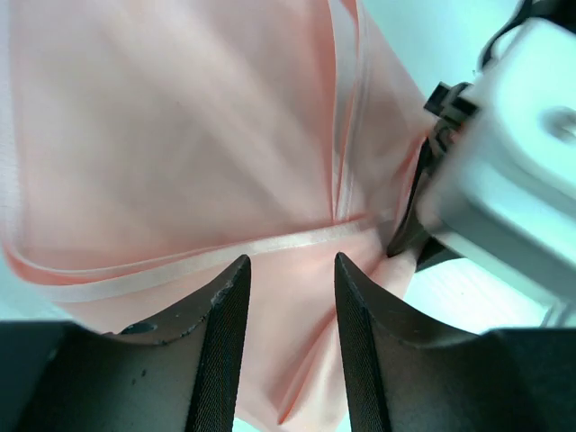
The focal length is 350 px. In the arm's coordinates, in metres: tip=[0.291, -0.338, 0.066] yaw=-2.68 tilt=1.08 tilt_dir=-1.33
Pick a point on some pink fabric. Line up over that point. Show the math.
Pink fabric: pixel (181, 141)
Spot straight below the gripper: (252, 264)
Gap right in the image: about -0.042 m
Gap up in the image: about 0.066 m
Image right, in the arm's axes = (cos(yaw), sin(yaw)) = (cos(-2.68), sin(-2.68)) = (-0.895, -0.445)
Image up, in the arm's axes = (-sin(yaw), cos(yaw)) = (0.445, -0.895)
Move = gap right * image right + gap up * image up = -0.042 * (-0.895, -0.445) + 0.066 * (0.445, -0.895) = (0.067, -0.040) m
Goal = tip + move = (0.291, -0.338) + (0.067, -0.040) = (0.358, -0.378) m
Length of the move = sqrt(0.067^2 + (-0.040)^2) = 0.078 m
Lined up before moving (within 0.02 m)? 0.078 >= 0.02, so no
